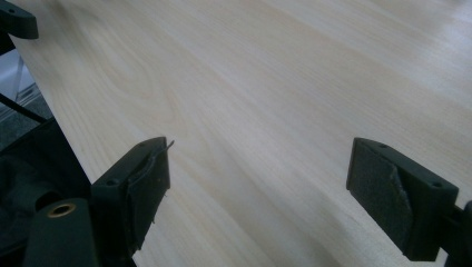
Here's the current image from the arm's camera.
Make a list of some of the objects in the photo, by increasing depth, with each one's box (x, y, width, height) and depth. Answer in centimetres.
- black plastic part: [23, 198, 77, 69]; 6.4 cm
- black plastic part: [91, 137, 79, 122]; 7.8 cm
- black plastic part: [347, 138, 112, 123]; 8.3 cm
- black plastic part: [0, 0, 39, 39]; 16.5 cm

